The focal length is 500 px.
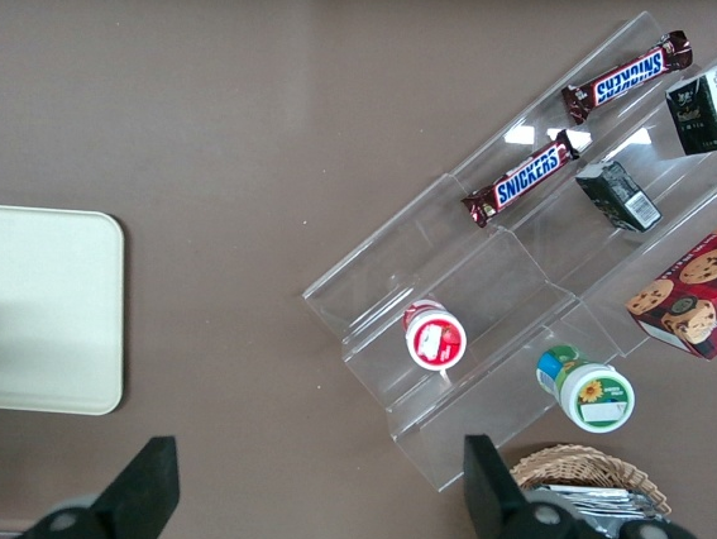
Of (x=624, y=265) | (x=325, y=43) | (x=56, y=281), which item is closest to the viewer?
(x=624, y=265)

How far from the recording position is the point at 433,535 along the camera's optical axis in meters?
0.652

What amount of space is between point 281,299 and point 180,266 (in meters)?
0.131

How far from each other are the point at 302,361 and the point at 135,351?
21.1cm

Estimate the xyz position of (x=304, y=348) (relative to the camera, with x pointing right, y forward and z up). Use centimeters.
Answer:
(-6.7, 62.3, -9.8)

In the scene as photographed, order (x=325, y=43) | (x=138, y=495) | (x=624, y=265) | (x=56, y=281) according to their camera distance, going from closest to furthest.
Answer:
(x=138, y=495) < (x=624, y=265) < (x=325, y=43) < (x=56, y=281)

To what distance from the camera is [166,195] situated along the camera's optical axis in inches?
23.82

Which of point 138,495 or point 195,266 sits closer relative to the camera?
point 138,495

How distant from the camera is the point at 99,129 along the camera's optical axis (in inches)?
23.54

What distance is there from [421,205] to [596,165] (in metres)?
0.188

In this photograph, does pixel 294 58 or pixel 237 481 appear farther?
pixel 237 481

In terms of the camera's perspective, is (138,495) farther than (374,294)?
No

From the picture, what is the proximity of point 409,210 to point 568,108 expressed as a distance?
205 mm

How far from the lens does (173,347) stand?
2.066 feet

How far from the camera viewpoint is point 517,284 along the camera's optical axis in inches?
23.90

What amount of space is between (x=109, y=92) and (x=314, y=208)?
27.6 centimetres

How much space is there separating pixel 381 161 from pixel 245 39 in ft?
0.684

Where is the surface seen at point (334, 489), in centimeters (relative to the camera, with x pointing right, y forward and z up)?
(-3.1, 64.7, -28.2)

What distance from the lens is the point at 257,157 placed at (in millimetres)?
595

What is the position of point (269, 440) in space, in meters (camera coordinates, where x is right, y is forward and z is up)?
(-0.113, 0.642, -0.219)

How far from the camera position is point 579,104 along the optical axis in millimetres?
536

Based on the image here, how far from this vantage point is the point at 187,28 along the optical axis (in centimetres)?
58.0

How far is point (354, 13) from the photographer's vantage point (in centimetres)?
57.0
